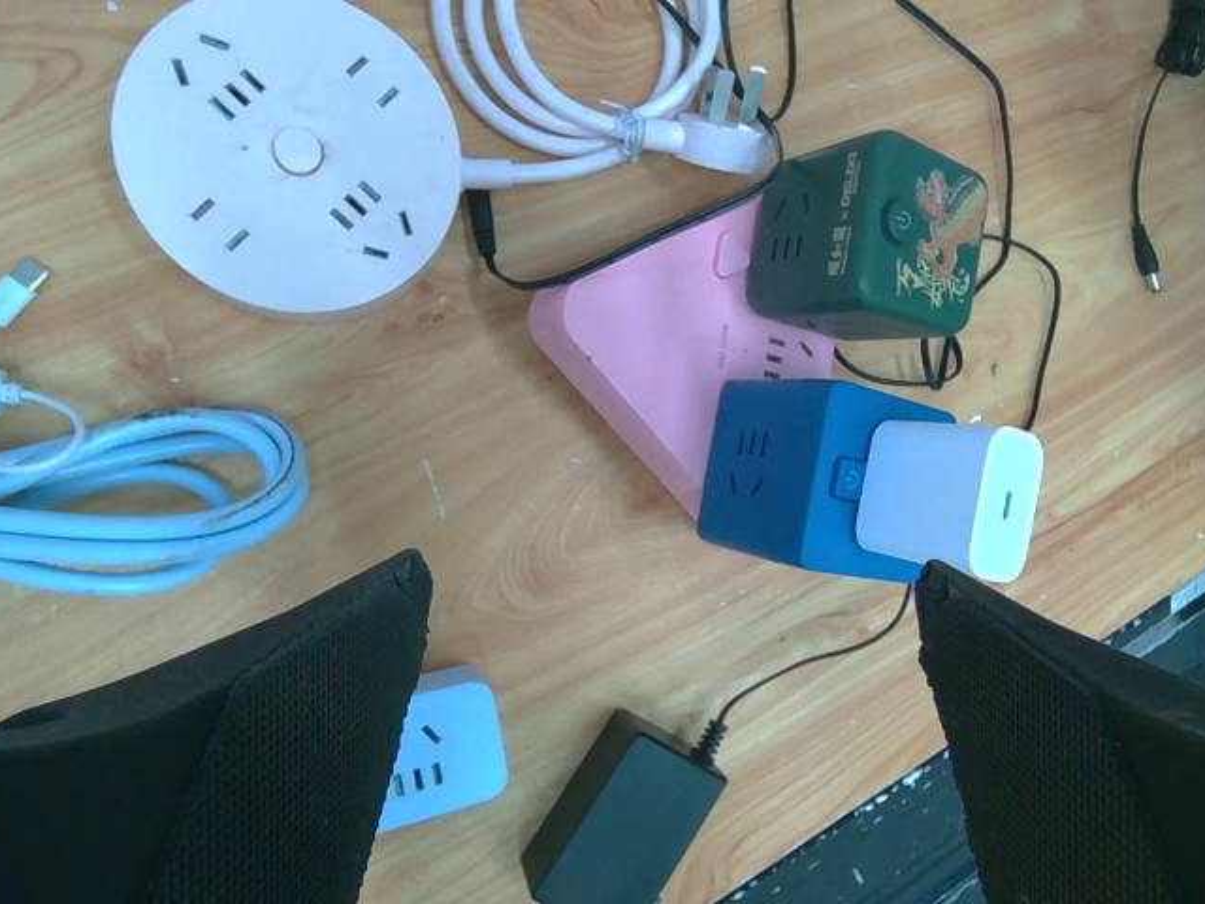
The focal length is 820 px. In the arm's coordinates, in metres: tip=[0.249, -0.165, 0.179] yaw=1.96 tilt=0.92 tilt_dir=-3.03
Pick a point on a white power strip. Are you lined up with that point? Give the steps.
White power strip: pixel (449, 776)
Going straight down, the gripper lands at: (521, 503)
Offset right in the picture: about -0.027 m
Offset up in the picture: about -0.093 m
Picture right, in the arm's axes = (cos(yaw), sin(yaw)) = (cos(1.96), sin(1.96)) = (-0.379, 0.925)
Picture up, in the arm's axes = (-sin(yaw), cos(yaw)) = (-0.925, -0.379)
Move = offset right * picture right + offset up * picture up = -0.027 * (-0.379, 0.925) + (-0.093) * (-0.925, -0.379) = (0.096, 0.010) m
New position = tip + move = (0.249, -0.165) + (0.096, 0.010) = (0.345, -0.155) m
Distance to move = sqrt(0.096^2 + 0.010^2) = 0.097 m
Lined up (within 0.02 m)? 0.097 >= 0.02, so no
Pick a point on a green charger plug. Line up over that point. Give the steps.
Green charger plug: pixel (876, 206)
Going straight down, the gripper lands at: (521, 503)
Offset right in the picture: about 0.091 m
Offset up in the picture: about 0.097 m
Picture right, in the arm's axes = (cos(yaw), sin(yaw)) = (cos(1.96), sin(1.96)) = (-0.379, 0.925)
Picture up, in the arm's axes = (-sin(yaw), cos(yaw)) = (-0.925, -0.379)
Move = offset right * picture right + offset up * picture up = 0.091 * (-0.379, 0.925) + 0.097 * (-0.925, -0.379) = (-0.124, 0.047) m
New position = tip + move = (0.249, -0.165) + (-0.124, 0.047) = (0.125, -0.118) m
Distance to move = sqrt((-0.124)^2 + 0.047^2) = 0.133 m
Lined up to begin with (within 0.02 m)? 0.133 >= 0.02, so no
